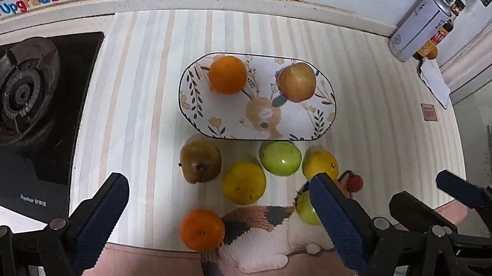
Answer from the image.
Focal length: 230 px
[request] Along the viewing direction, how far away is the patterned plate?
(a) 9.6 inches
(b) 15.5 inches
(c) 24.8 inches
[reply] (b) 15.5 inches
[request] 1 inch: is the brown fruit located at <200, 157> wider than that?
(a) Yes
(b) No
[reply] (a) Yes
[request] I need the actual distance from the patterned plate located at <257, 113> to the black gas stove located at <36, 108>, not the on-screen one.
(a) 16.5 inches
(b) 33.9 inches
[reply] (a) 16.5 inches
